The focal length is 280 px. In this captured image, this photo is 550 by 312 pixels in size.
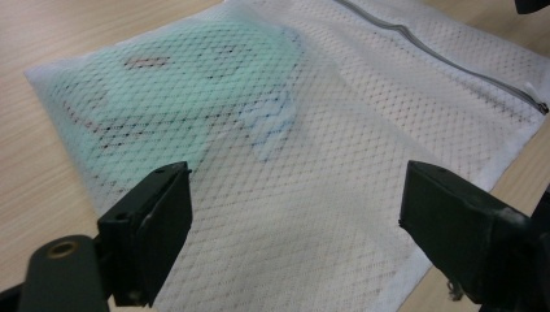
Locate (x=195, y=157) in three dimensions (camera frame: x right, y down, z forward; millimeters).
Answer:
(-50, 1, 177)

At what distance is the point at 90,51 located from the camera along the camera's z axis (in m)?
0.24

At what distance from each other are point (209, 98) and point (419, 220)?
5.86 inches

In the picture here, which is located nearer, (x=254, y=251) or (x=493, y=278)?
(x=493, y=278)

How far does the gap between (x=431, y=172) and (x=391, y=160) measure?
11.8cm

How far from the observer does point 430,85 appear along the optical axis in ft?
0.82

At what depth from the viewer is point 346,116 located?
21.7 cm

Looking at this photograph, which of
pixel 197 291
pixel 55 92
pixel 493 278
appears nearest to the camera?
pixel 493 278

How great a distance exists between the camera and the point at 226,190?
6.88 inches

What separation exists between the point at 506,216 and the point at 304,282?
10.8 cm

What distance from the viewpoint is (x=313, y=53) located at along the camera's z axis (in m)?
0.24

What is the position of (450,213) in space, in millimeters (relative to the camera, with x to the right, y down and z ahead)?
(47, 16, 75)

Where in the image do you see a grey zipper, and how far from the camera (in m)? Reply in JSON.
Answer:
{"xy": [440, 61], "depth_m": 0.269}

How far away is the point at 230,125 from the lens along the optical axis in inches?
7.43

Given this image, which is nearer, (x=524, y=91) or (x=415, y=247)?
(x=415, y=247)

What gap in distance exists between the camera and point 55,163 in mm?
179

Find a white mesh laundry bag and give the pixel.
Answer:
(337,161)

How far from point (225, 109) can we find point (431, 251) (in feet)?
0.48

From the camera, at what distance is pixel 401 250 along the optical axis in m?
0.16
